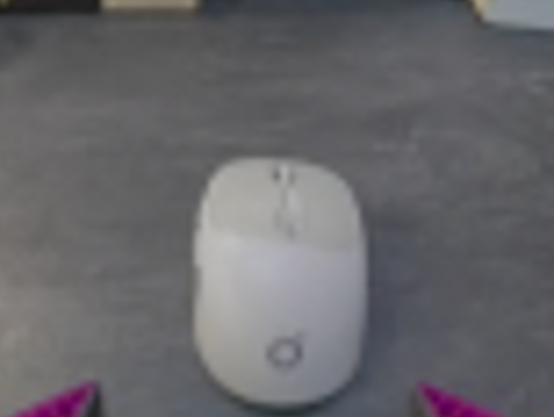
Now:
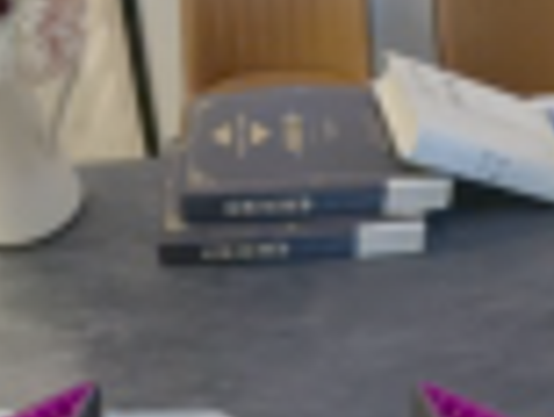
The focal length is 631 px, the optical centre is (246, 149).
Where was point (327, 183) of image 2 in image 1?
out of view
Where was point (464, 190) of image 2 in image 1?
out of view
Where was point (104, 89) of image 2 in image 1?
out of view
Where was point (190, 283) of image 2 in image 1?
out of view
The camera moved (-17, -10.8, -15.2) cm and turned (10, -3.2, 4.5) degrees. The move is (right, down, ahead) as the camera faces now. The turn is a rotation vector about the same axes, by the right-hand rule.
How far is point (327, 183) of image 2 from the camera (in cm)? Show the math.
Match in image 1: out of view, so can't triangulate
Depth by eye ≈ 54.1 cm
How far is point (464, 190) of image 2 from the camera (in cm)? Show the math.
Match in image 1: out of view, so can't triangulate
Depth by eye ≈ 61.7 cm
